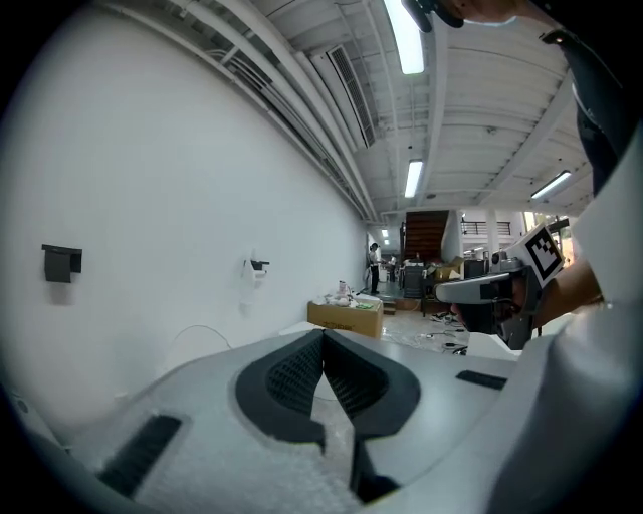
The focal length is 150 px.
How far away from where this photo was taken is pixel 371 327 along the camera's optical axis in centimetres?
146.5

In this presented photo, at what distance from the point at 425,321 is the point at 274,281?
299.9 cm

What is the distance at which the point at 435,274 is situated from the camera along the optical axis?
3.312 m

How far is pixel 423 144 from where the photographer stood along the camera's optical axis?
1797 mm

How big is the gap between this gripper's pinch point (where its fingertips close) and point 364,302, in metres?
1.886

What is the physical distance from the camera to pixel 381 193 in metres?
3.524

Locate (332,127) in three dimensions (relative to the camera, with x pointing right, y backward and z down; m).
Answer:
(0.116, -1.398, -1.432)

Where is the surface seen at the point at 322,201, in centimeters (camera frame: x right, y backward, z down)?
(0.4, -226.0, -84.3)

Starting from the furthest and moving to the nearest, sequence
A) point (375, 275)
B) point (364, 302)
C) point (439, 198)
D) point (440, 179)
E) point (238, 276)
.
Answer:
point (375, 275) → point (439, 198) → point (440, 179) → point (364, 302) → point (238, 276)

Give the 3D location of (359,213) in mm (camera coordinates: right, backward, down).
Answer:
(1113, -4343, -1264)

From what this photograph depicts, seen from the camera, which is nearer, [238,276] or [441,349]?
[238,276]

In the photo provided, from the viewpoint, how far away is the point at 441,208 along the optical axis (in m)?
3.369

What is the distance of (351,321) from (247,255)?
4.063ft

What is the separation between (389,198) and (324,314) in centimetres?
349.3

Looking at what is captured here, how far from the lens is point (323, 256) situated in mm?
2232

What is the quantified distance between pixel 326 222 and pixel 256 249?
139.8 centimetres

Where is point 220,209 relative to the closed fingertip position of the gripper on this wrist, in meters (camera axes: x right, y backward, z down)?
(-0.688, -0.777, -0.367)

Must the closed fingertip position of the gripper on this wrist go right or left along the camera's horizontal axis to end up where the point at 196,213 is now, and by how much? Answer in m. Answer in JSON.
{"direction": "left", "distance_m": 0.760}

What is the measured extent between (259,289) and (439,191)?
4.066 meters

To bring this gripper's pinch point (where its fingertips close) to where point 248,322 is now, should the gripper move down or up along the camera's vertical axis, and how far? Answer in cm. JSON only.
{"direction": "down", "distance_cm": 47.2}

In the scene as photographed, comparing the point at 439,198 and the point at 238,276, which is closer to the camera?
the point at 238,276

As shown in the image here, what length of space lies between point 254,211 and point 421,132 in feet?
8.128

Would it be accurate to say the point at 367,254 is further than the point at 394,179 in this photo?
Yes

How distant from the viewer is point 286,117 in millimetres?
1341

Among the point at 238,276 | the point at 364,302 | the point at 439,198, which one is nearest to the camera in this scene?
the point at 238,276

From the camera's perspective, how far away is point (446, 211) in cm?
368.4

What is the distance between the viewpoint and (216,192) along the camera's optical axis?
85.3cm
